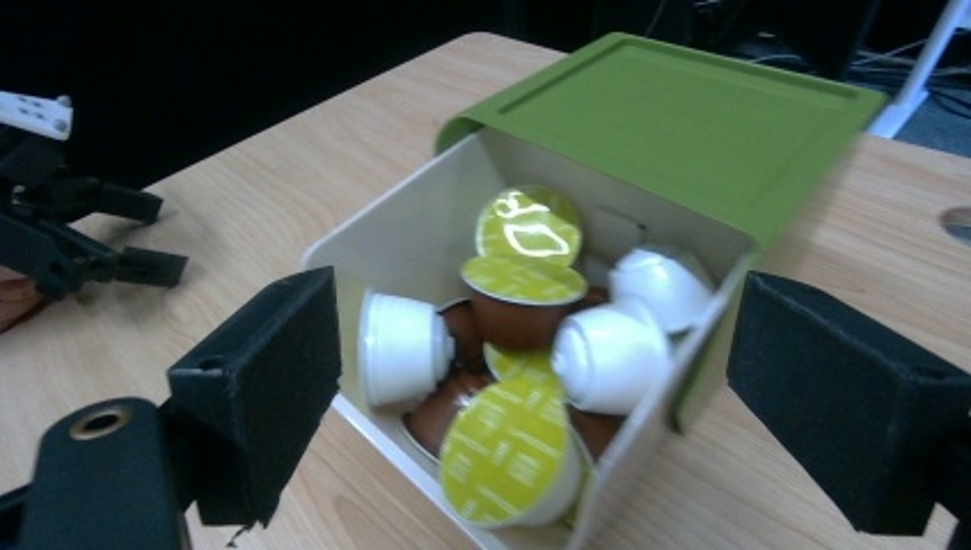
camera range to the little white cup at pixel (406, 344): 197 millimetres
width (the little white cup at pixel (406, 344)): 40 millimetres
